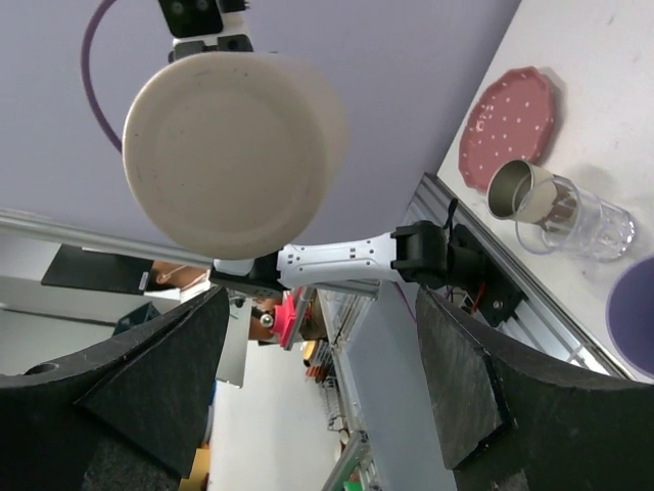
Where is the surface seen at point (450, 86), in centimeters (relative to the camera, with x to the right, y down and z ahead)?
(22.2, -30.3, 77.1)

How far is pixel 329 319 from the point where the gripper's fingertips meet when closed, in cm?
111.6

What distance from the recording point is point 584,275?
465 millimetres

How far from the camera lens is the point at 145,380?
8.5 cm

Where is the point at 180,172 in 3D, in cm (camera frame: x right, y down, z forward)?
(-4.8, -2.2, 12.4)

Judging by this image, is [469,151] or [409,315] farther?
[409,315]

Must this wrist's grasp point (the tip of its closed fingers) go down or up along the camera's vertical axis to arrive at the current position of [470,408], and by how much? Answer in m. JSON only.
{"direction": "down", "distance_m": 0.018}

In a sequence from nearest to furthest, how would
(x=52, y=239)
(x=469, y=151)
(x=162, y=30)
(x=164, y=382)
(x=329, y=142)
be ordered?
(x=164, y=382) < (x=329, y=142) < (x=162, y=30) < (x=469, y=151) < (x=52, y=239)

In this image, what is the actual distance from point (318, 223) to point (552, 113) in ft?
1.638

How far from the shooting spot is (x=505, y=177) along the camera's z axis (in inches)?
20.62

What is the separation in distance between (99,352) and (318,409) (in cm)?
293.8

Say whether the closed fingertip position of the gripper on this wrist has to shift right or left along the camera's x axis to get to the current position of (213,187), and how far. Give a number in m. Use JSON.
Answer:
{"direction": "left", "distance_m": 0.033}

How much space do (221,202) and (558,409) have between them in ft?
0.345

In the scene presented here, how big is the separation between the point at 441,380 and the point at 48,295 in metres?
3.619

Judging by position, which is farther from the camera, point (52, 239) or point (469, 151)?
point (52, 239)

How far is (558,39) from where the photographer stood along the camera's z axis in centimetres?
57.6

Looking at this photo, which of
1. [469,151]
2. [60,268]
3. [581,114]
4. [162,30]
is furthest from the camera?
[60,268]

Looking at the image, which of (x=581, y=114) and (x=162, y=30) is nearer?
(x=581, y=114)

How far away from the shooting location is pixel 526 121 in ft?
1.951

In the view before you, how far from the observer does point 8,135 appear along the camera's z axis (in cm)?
68.0

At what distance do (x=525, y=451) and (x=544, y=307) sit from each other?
502 mm

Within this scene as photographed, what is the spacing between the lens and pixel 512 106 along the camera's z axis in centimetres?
63.1

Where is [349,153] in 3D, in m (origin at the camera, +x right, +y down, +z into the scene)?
(0.030, -0.182, 0.813)

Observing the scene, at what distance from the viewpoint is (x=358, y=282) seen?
0.959 metres

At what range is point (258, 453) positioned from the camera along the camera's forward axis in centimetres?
246.9

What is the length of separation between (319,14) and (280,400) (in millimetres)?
2587

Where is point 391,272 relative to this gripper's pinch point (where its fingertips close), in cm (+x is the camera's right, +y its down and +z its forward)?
(8.6, 2.3, 42.1)
